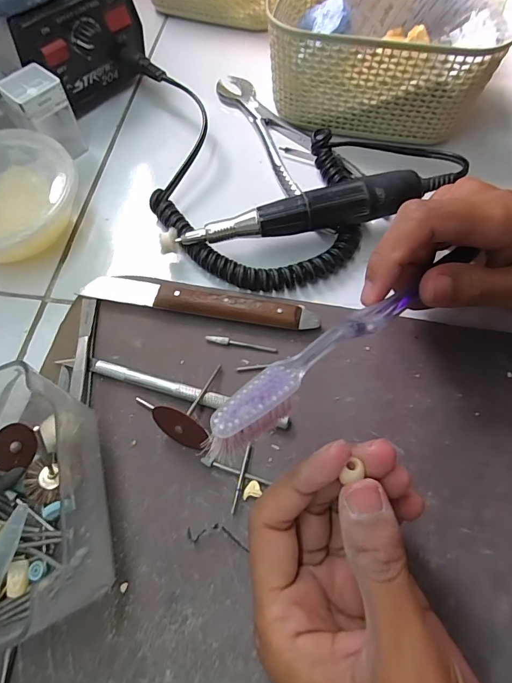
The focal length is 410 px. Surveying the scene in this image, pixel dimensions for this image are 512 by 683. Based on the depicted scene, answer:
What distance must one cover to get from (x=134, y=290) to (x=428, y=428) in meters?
0.192

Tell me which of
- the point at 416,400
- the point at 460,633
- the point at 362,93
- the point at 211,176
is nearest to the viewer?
the point at 460,633

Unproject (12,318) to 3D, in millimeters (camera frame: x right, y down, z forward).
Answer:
(-161, -18, 264)

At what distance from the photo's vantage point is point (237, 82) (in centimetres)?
34.9

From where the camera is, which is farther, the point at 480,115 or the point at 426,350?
the point at 480,115

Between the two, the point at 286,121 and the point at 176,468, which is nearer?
the point at 176,468

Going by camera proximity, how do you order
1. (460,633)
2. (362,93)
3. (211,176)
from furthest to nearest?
(211,176), (362,93), (460,633)

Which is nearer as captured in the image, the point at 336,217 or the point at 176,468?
the point at 176,468

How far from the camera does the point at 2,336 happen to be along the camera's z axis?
25.9 centimetres

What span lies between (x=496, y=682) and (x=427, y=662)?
8.9 centimetres

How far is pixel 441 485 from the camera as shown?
222mm

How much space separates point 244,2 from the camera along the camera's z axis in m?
0.355

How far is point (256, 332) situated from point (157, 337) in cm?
6.2

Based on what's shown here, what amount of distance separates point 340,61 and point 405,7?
116 millimetres

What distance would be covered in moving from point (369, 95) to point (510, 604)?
30.7cm

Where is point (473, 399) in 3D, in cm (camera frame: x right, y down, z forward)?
(12.2, 3.0, 23.9)

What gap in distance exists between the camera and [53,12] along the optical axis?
26.8 centimetres

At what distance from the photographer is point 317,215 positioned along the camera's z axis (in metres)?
0.255

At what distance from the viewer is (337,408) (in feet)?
0.776

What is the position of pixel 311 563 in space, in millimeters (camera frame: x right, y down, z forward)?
(22, 89, 180)

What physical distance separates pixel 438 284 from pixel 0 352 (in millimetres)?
255

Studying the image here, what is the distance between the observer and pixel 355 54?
0.831 feet

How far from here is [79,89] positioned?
0.319 m
